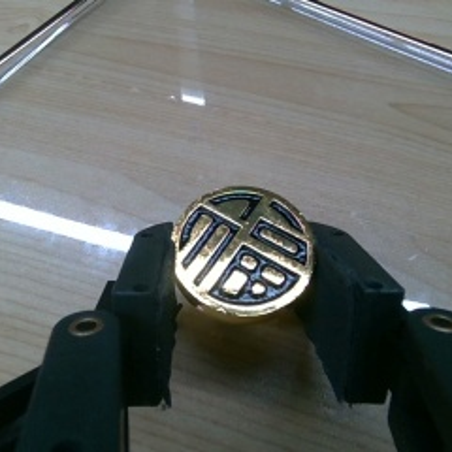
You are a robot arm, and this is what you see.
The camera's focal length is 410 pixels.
Q: How wide should I open the fingers to get around the round gold-and-black emblem @ (243, 242)?
A: I'd estimate 30 millimeters.
Q: Work out how far the round gold-and-black emblem @ (243, 242) is from the camera's viewpoint.
A: It's about 90 millimeters away.
